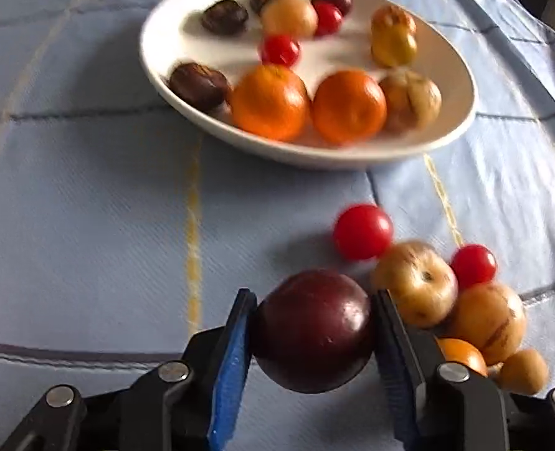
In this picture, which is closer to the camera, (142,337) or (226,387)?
(226,387)

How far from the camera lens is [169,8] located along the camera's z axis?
265 millimetres

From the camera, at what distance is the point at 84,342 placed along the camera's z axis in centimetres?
16.5

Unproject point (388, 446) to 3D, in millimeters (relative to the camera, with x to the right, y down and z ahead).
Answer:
(49, 104, 152)

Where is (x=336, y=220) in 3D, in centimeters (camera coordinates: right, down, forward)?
(3.1, -0.2, 19.8)

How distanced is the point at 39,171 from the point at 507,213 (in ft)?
1.053

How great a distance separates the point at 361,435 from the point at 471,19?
0.505 m

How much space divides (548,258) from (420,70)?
0.623 ft

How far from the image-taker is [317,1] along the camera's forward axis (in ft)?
0.981

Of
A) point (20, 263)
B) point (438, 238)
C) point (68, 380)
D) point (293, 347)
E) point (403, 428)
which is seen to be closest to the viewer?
point (403, 428)

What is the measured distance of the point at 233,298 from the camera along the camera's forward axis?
0.188 metres

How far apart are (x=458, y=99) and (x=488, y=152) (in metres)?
0.052

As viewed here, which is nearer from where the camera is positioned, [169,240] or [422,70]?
[169,240]

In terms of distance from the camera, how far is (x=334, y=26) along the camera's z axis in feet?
0.970

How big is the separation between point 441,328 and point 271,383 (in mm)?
91

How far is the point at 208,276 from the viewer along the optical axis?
0.193 m

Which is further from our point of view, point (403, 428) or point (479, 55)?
point (479, 55)

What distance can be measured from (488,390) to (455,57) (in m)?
0.298

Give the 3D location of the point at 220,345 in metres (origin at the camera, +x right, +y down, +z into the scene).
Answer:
(-0.015, 0.030, 0.093)

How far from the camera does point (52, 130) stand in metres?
0.230

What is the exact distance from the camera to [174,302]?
0.601 feet

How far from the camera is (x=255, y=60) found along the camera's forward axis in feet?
0.931

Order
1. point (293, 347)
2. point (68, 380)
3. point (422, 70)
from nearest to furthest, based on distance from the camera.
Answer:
1. point (293, 347)
2. point (68, 380)
3. point (422, 70)
